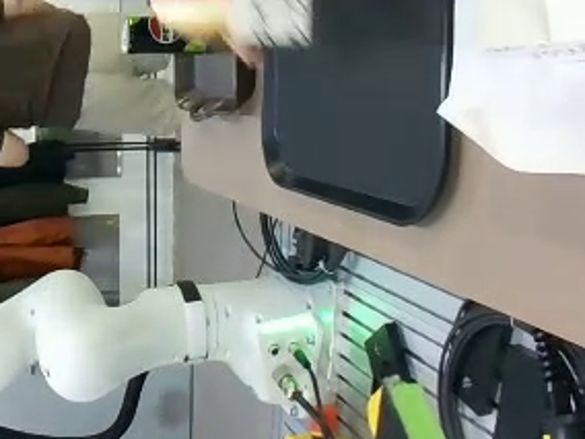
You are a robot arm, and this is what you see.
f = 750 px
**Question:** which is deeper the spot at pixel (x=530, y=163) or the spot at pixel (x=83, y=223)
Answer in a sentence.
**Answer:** Of the pair the spot at pixel (x=530, y=163) and the spot at pixel (x=83, y=223), the one farther out is the spot at pixel (x=83, y=223).

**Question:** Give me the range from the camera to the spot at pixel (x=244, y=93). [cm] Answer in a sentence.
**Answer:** The distance from the camera to the spot at pixel (x=244, y=93) is 87.4 centimeters.

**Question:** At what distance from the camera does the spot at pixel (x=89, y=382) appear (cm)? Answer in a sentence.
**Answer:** The estimated depth of the spot at pixel (x=89, y=382) from the camera is 93.8 centimeters.

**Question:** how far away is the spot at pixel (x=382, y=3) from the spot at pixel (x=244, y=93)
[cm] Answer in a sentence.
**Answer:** The straight-line distance between the spot at pixel (x=244, y=93) and the spot at pixel (x=382, y=3) is 31.7 centimeters.

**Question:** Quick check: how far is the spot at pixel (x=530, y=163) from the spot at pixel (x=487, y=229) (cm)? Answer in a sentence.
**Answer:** From the spot at pixel (x=530, y=163) to the spot at pixel (x=487, y=229) it is 10.7 centimeters.

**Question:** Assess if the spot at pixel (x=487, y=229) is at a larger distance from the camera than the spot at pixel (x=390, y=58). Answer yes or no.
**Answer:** No

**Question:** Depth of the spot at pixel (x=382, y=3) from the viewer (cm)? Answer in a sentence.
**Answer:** The depth at the spot at pixel (x=382, y=3) is 58.7 centimeters.

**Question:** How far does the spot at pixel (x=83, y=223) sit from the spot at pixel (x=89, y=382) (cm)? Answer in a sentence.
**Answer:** The estimated distance from the spot at pixel (x=83, y=223) to the spot at pixel (x=89, y=382) is 342.9 centimeters.

